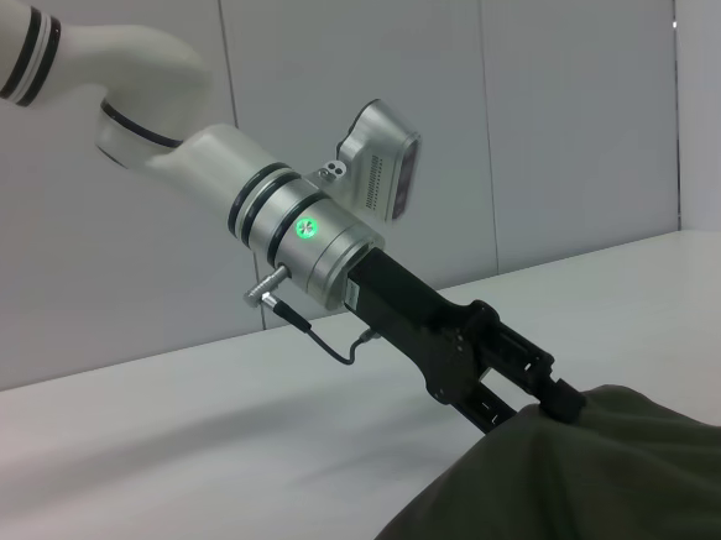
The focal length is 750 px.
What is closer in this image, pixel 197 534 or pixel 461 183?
pixel 197 534

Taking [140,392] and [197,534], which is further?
[140,392]

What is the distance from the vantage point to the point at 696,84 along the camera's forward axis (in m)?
1.237

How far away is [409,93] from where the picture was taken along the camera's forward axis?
1021 mm

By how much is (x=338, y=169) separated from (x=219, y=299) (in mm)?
397

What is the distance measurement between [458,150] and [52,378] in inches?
24.04

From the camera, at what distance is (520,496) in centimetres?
38.1

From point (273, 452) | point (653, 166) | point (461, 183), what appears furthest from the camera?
point (653, 166)

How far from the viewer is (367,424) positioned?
593mm

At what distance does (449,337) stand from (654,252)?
812 mm

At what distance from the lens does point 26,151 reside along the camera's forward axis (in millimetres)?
789

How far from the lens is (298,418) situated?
0.626 metres

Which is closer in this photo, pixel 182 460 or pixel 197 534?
pixel 197 534

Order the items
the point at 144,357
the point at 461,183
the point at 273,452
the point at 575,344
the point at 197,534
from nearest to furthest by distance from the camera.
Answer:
1. the point at 197,534
2. the point at 273,452
3. the point at 575,344
4. the point at 144,357
5. the point at 461,183

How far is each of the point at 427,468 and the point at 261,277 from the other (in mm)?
488

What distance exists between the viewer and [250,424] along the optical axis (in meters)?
0.623

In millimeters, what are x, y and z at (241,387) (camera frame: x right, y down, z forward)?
(-114, 113, 724)

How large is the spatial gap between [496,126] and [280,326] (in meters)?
0.441

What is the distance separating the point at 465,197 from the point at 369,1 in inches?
11.96

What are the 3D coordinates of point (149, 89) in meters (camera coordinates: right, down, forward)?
(-0.145, -0.124, 0.517)

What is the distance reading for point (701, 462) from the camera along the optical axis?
402 mm

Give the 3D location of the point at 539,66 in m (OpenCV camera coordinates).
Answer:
(0.269, -0.307, 1.128)

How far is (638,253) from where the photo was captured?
1167 mm
